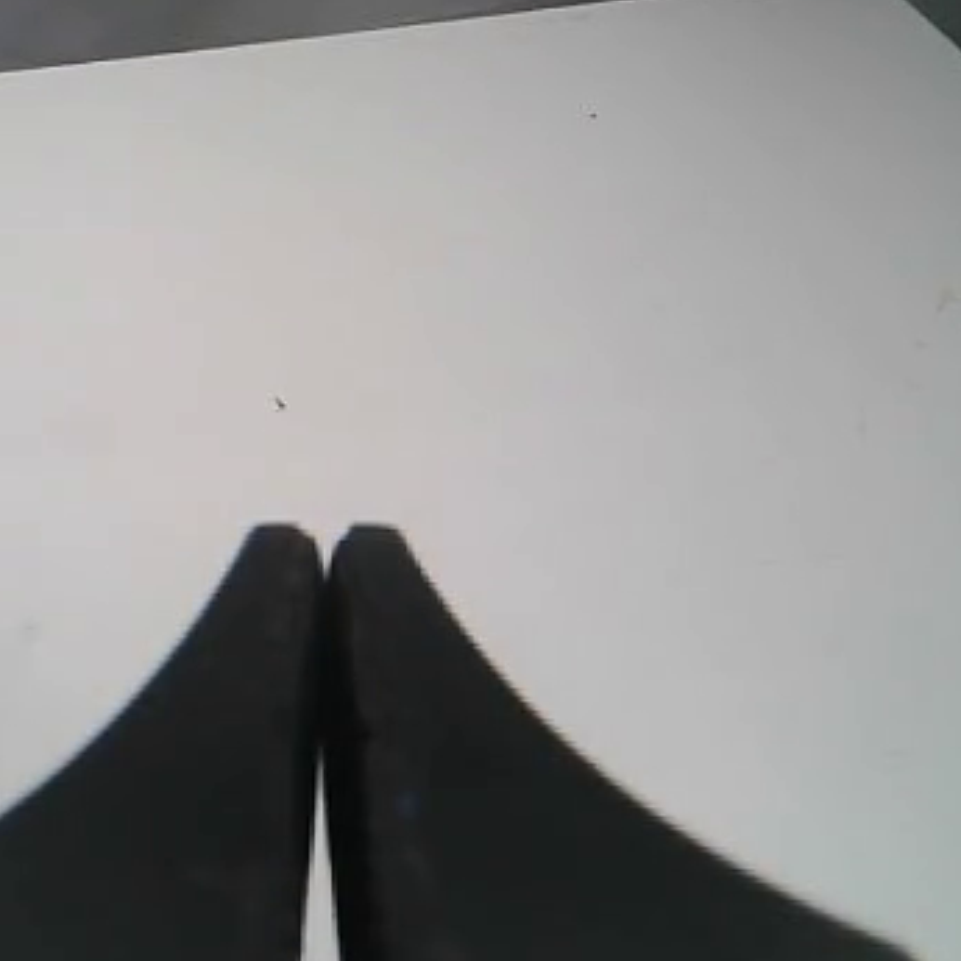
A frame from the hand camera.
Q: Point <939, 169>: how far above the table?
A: Its height is 0.000 meters.
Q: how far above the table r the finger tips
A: I'd estimate 0.158 meters.
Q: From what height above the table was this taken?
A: It's 0.252 meters up.
